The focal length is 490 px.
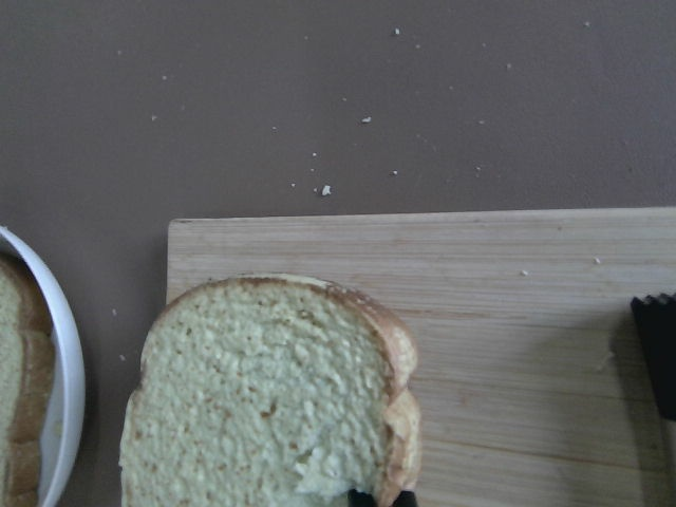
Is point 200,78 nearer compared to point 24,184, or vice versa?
point 200,78

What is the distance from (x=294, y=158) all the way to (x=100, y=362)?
170 mm

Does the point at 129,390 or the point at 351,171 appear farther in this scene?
the point at 129,390

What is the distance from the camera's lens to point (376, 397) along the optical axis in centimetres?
14.7

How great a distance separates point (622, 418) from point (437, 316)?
0.243 ft

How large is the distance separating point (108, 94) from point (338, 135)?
163 mm

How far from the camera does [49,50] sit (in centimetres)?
33.1

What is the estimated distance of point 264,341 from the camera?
6.42 inches

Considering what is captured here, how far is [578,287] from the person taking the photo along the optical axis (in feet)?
0.598

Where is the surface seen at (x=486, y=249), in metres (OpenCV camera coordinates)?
(0.059, -0.001, 0.196)

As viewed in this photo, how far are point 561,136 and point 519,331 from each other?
0.278 ft

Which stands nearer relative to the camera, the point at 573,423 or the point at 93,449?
the point at 573,423

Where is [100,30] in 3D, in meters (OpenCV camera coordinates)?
(-0.153, -0.143, 0.313)

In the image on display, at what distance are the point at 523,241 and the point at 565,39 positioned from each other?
91mm

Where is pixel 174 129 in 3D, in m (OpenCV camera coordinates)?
(-0.096, -0.072, 0.285)

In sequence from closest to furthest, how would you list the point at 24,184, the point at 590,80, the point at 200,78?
the point at 590,80 < the point at 200,78 < the point at 24,184

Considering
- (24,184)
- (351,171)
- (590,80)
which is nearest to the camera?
(590,80)

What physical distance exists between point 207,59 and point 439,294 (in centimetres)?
18.9

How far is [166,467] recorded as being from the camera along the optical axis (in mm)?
169

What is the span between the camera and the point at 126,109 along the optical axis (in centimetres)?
30.1

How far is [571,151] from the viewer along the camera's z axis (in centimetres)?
20.4

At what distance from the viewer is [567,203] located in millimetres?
203

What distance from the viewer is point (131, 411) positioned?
7.08 inches
